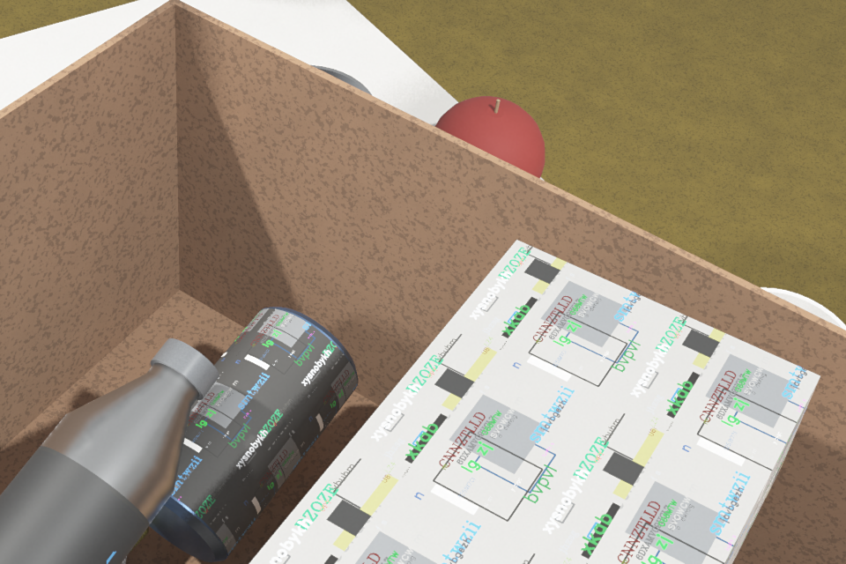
Am I right that point column 174, row 397 is closer to the camera than point column 137, row 242, or not? Yes or no?

Yes.

What is the Euclidean distance between point column 137, row 242 and the bottle at column 105, row 468 in cm? Digits only.

21.6

From this vantage point, how far off is the bottle at column 105, row 468 in cm? Digits only.

51.8

The can at column 254, row 429 and point column 775, row 136: distance in cm? Digits only.

203.7

Would you say point column 340, row 331 lies more than 100 cm from where the camera is? Yes or no?

No.

So how far is point column 174, row 397 from point column 340, row 331 in cm? Digits only.

17.7

Point column 462, row 69 to point column 404, row 380, how far in cm? Digits only.

203.3

